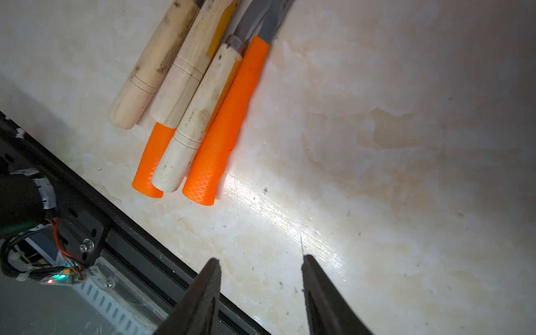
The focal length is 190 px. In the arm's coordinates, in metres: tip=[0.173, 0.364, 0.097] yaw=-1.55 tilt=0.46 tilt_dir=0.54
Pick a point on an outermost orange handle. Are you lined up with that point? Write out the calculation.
Outermost orange handle: pixel (226, 124)
Where the gripper would land: (284, 213)
Error right in the picture ≈ -0.050 m
Error up in the picture ≈ 0.077 m
Picture right, in the arm's axes = (cos(yaw), sin(yaw)) = (cos(-1.55), sin(-1.55)) = (0.021, -1.000)
Picture up, in the arm's axes = (-sin(yaw), cos(yaw)) = (1.000, 0.021)
Move = error right * picture right + error up * picture up = -0.050 * (0.021, -1.000) + 0.077 * (1.000, 0.021) = (0.076, 0.052) m
Target = tip + move = (0.173, 0.364) + (0.076, 0.052) = (0.249, 0.416) m
Length of the move = sqrt(0.076^2 + 0.052^2) = 0.092 m
Lined up (within 0.02 m)? 0.092 >= 0.02, so no
